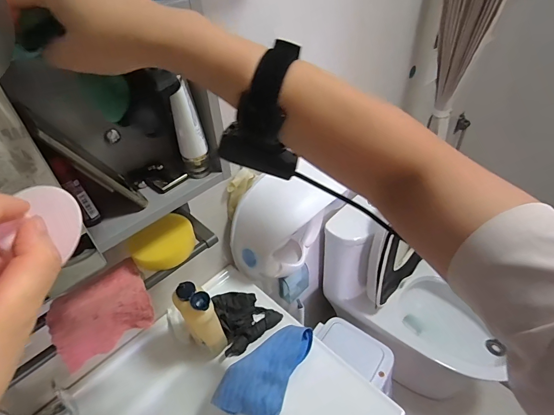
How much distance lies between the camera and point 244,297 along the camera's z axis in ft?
2.577

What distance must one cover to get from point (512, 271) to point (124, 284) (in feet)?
1.619

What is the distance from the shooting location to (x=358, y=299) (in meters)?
1.270

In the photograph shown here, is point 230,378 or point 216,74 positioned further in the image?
point 230,378

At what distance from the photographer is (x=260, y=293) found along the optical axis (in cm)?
80.0

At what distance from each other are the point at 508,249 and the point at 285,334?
1.831 ft

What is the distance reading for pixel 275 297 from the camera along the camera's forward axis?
3.956ft

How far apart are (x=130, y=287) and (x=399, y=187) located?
1.416ft

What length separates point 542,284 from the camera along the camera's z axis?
17.4 centimetres

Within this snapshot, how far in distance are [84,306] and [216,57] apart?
41.4cm

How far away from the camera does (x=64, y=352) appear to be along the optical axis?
45.5 cm

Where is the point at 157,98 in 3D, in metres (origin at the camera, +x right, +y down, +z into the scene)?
(-0.110, -0.100, 0.318)

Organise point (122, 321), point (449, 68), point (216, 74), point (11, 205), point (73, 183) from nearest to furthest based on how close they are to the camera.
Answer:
1. point (11, 205)
2. point (216, 74)
3. point (73, 183)
4. point (122, 321)
5. point (449, 68)

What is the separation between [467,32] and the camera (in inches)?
35.33

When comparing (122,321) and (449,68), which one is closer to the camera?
(122,321)

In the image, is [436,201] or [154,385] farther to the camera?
[154,385]

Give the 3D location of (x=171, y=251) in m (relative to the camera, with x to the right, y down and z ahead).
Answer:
(-0.165, 0.070, 0.547)

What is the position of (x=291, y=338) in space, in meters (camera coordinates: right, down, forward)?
(0.029, 0.257, 0.675)

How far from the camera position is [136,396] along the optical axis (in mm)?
706

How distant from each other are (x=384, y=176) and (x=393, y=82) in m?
1.000

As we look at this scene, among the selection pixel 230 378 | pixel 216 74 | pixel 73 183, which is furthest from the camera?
pixel 230 378

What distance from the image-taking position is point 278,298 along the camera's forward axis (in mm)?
1192

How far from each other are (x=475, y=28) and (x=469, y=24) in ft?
0.074
